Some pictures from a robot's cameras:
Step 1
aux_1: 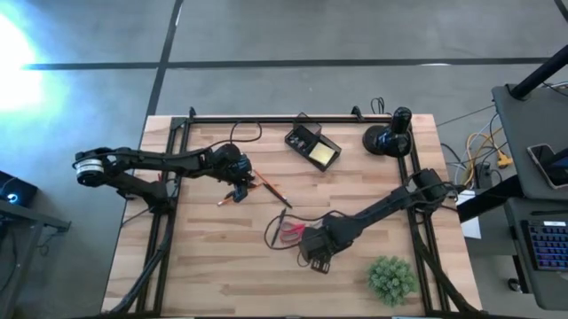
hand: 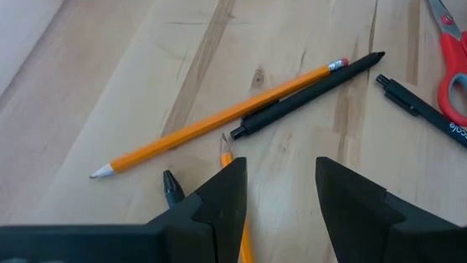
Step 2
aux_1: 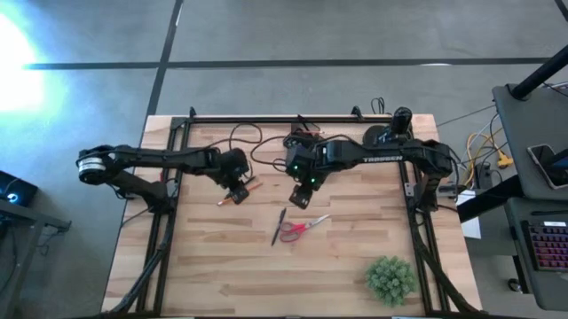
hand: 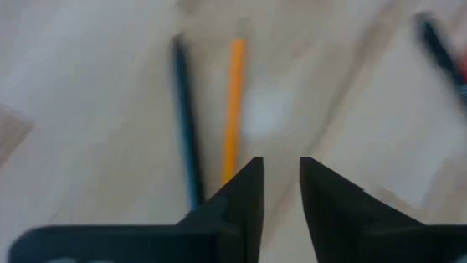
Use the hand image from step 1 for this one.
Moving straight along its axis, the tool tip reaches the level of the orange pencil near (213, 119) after 2.5 inches.
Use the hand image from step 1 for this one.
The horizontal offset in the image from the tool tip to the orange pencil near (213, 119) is 1.5 inches to the left.
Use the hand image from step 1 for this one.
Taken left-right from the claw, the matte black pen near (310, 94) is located 1.0 inches to the right.
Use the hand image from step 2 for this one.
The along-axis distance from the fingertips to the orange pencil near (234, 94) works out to 2.5 inches.
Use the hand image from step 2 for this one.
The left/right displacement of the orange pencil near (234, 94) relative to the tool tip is 0.9 inches to the left.
